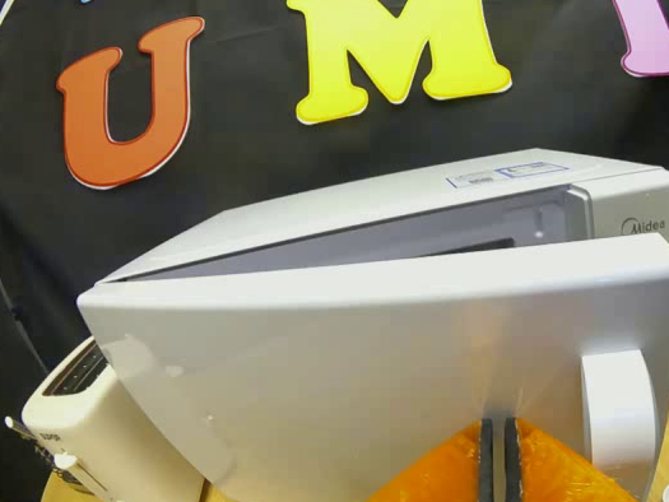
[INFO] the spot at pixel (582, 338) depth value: 4.2 inches
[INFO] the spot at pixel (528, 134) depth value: 22.1 inches
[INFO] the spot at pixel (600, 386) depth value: 3.9 inches
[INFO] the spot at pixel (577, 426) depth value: 4.8 inches
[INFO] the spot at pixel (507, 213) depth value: 8.4 inches
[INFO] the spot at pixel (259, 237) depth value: 9.0 inches
